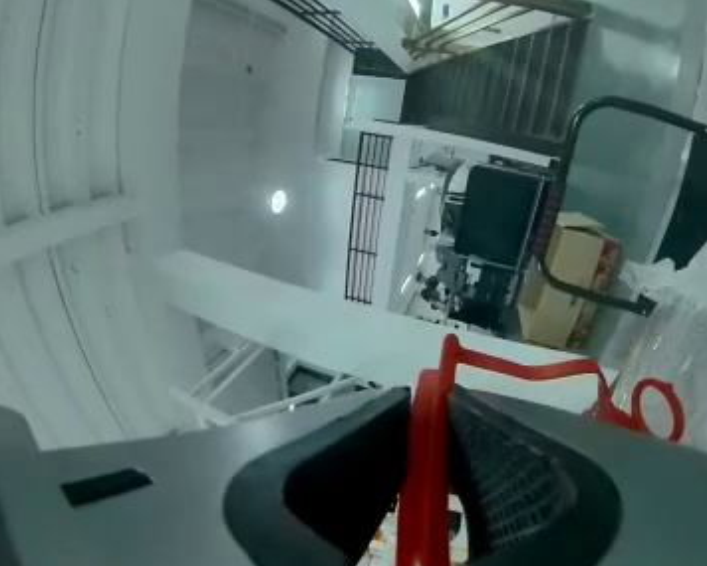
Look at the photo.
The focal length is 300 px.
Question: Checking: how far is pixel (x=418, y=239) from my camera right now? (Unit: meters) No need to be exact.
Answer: 8.28 meters.

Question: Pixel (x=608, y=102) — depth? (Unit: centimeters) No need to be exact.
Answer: 44 centimeters.

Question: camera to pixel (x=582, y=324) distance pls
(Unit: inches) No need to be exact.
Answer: 47 inches.

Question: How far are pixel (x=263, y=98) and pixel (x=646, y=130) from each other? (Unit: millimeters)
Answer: 7324 millimeters.

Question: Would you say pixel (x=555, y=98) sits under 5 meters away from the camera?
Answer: Yes.

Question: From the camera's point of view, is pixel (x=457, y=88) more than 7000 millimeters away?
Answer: No.

